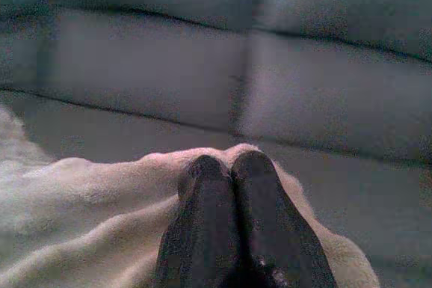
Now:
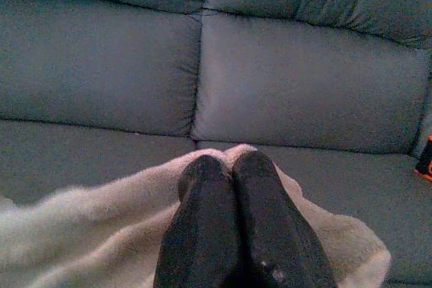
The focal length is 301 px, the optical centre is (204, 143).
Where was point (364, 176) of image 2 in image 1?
[384, 181]
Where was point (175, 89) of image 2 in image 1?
[227, 93]
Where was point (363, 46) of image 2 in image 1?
[399, 66]
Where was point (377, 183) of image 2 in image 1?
[395, 188]
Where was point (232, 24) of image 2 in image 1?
[280, 41]
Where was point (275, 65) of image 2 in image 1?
[314, 78]
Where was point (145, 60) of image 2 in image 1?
[205, 68]
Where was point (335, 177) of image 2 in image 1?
[356, 179]
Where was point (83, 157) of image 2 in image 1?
[153, 142]
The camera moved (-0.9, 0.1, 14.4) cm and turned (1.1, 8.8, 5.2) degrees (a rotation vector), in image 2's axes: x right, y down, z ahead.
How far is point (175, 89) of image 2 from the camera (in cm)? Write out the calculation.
In image 1: (227, 93)
Lens distortion: small
With the camera's turn undone = (227, 93) rotated by (-1.1, -8.8, -5.2) degrees = (176, 99)
Shift in y = 99 - 89 = 10 px
Pixels from centre = 99 - 143 = -44 px
Depth = (focal length * move down - pixels from centre * move ahead) / shift = (301 * 0.1 - (-44) * 14.4) / 10 = (30.1 - (-633.6)) / 10 = 663.7 / 10 = 66.4 cm
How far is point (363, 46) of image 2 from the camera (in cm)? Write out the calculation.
In image 1: (399, 66)
Lens distortion: small
With the camera's turn undone = (399, 66) rotated by (-1.1, -8.8, -5.2) degrees = (332, 64)
Shift in x = 332 - 363 = -31 px
Pixels from centre = 332 - 204 = 128 px
Depth = (focal length * move right - pixels from centre * move ahead) / shift = (301 * (-0.9) - 128 * 14.4) / (-31) = (-270.9 - 1843.2) / (-31) = -2114.1 / (-31) = 68.2 cm
